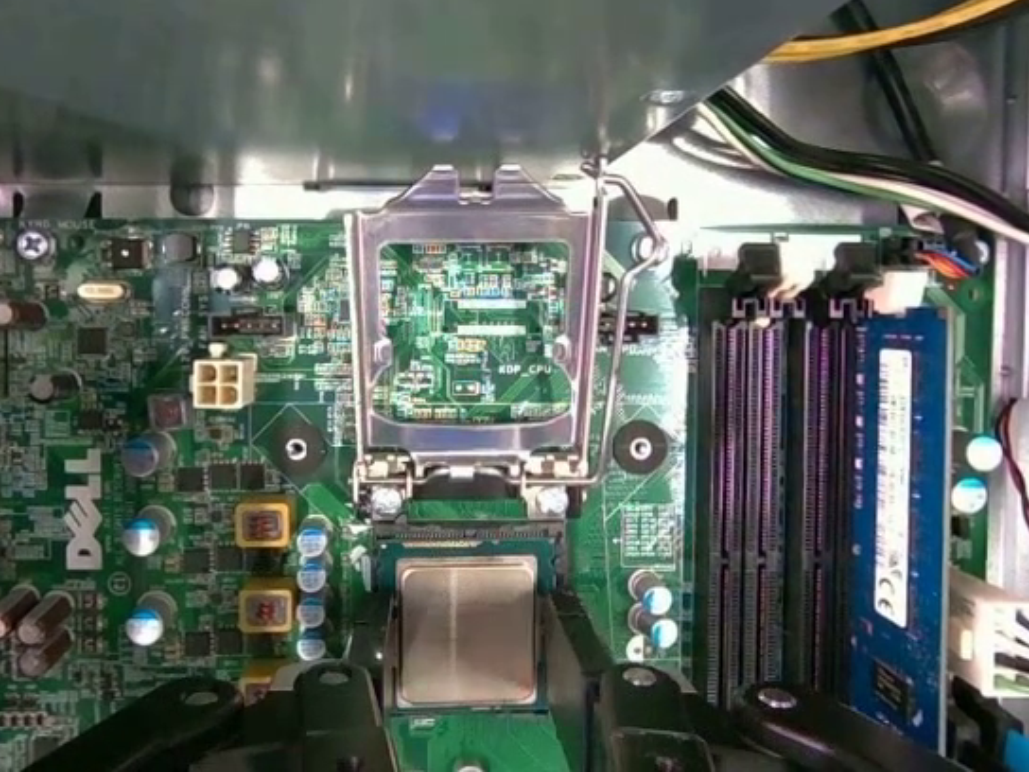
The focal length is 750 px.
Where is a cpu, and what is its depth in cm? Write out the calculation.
Pixel: (466, 631)
Edges: (466, 559), (466, 704)
Size in the image = 704 - 559 = 145 px
Physical size ~ 3.1 cm
Depth = focal length * physical size / size in the image = 750 * 3.1 / 145 = 16.0 cm
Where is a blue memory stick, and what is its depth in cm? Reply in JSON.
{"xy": [891, 491], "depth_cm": 14.7}
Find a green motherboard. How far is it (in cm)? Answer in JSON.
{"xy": [108, 413], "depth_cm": 16.3}
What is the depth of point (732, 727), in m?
0.11
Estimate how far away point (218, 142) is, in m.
0.13
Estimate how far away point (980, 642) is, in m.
0.15
